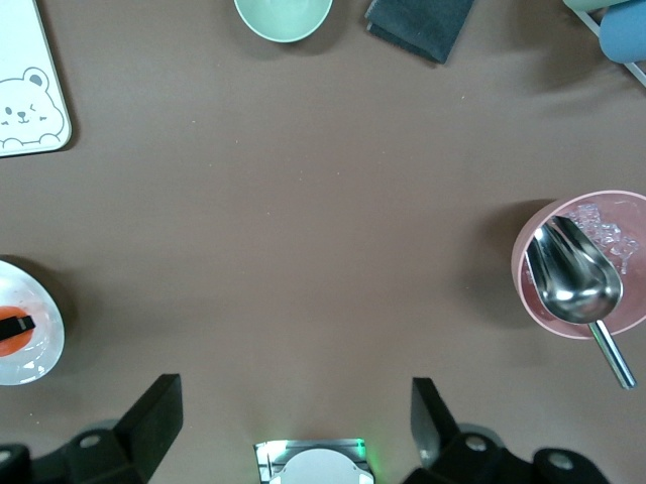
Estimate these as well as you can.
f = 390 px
Of the two, point column 546, row 52 and point column 509, row 346, the one nearest the camera is point column 546, row 52.
The depth of point column 351, row 244 is 59.1 cm.
The nearer to the camera, of point column 30, row 33 and point column 593, row 360, is point column 30, row 33.
Point column 552, row 125 appears at a camera distance of 53.5 cm.
Point column 593, row 360 and point column 30, row 33 sit about 96.5 cm from each other.
Point column 313, row 443 sits 69.2 cm from the camera.
